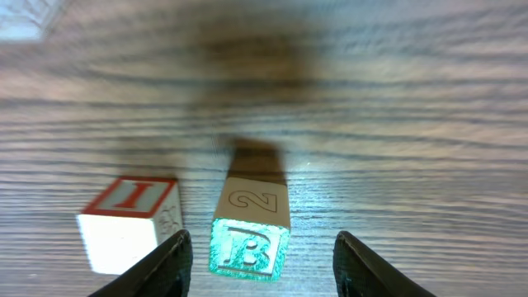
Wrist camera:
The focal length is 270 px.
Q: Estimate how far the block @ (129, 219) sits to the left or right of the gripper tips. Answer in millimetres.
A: It comes to 51 millimetres to the left.
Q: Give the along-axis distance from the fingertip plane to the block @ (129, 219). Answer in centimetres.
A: The block @ (129, 219) is 0.9 centimetres ahead.
